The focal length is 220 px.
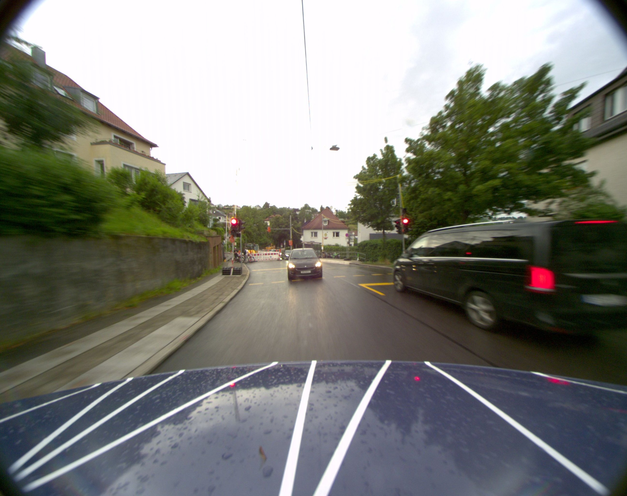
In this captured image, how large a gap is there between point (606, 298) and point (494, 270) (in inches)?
45.4

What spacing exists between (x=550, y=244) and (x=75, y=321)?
26.4ft

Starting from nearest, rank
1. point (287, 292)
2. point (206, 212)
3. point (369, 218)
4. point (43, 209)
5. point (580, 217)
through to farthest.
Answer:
1. point (43, 209)
2. point (287, 292)
3. point (580, 217)
4. point (369, 218)
5. point (206, 212)

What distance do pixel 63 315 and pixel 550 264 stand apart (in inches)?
314

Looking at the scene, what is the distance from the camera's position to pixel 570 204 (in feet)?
28.4

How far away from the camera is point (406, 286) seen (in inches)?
251

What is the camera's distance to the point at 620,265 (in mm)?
2800

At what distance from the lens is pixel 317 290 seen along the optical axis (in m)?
8.32

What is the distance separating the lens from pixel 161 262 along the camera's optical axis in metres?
7.50

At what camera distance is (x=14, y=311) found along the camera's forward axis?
342 cm

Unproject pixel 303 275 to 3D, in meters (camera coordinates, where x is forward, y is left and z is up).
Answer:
(9.91, 0.49, -1.13)

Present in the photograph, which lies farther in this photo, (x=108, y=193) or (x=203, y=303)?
(x=203, y=303)

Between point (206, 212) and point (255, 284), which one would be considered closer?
point (255, 284)

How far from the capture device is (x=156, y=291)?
7.08m

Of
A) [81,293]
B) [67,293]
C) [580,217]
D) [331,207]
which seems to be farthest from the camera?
[331,207]

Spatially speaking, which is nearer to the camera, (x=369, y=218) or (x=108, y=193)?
(x=108, y=193)

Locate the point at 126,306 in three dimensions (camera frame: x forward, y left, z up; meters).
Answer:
(5.67, 4.85, -1.44)

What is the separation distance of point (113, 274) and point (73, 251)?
113 centimetres

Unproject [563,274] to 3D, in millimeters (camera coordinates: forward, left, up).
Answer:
(2811, -3182, -311)

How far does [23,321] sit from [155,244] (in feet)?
13.1

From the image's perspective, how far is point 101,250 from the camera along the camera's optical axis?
16.7ft

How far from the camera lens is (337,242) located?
1990 inches

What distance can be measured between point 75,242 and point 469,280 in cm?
763
